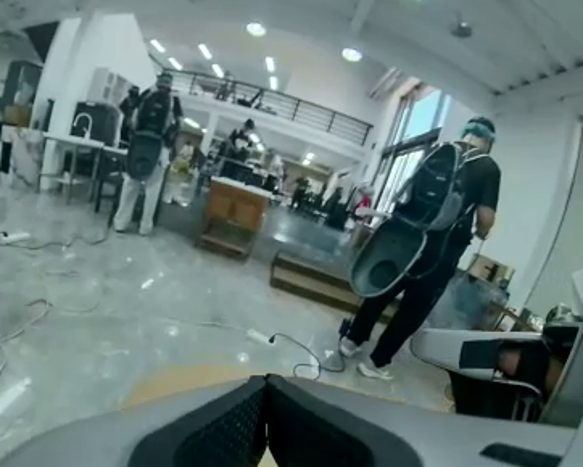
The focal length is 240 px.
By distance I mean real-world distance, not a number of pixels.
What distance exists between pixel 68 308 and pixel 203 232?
1.680m

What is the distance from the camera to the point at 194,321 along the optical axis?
1290 millimetres

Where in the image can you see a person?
(430, 240)

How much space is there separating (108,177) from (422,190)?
3.263 metres

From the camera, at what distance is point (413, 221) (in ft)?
4.097

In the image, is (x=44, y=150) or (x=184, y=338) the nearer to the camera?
(x=184, y=338)

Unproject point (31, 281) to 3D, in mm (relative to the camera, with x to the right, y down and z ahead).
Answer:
(-1458, 238, 917)

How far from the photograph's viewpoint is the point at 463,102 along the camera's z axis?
97.10 inches

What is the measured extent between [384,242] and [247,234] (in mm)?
1667

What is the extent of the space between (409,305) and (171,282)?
60.82 inches

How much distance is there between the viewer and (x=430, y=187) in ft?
4.004

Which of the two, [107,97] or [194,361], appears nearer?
[194,361]

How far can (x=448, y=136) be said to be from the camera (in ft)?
10.967

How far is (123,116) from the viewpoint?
3.017 meters

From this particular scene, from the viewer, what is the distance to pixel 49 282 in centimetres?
98.9

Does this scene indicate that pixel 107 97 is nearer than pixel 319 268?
No

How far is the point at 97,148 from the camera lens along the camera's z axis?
96.28 inches

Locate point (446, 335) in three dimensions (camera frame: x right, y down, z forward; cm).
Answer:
(10.7, 6.7, 14.7)
